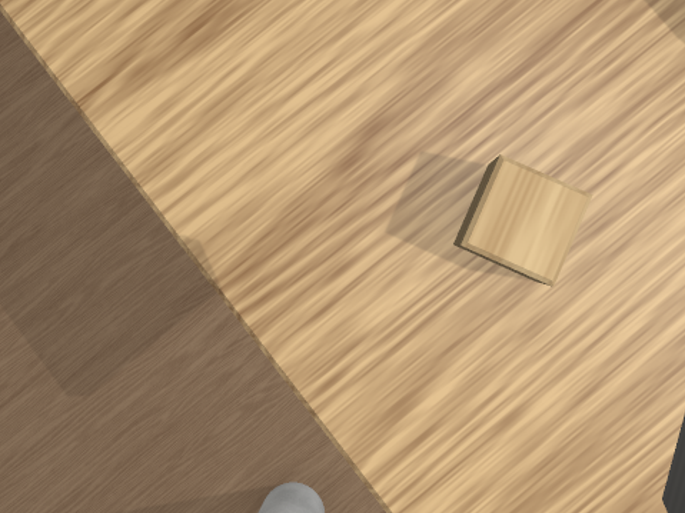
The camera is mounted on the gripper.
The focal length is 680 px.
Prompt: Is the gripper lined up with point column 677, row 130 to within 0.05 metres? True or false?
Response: false

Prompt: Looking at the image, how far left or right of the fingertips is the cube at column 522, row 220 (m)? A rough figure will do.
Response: Roughly 0.05 metres to the right for the cube at column 522, row 220.

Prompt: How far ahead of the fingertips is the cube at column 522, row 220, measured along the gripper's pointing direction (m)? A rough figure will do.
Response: About 0.10 metres.

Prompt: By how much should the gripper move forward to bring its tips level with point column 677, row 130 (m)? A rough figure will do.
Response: Point column 677, row 130 is 0.13 metres ahead.

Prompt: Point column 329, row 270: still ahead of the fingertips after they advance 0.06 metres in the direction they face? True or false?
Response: true

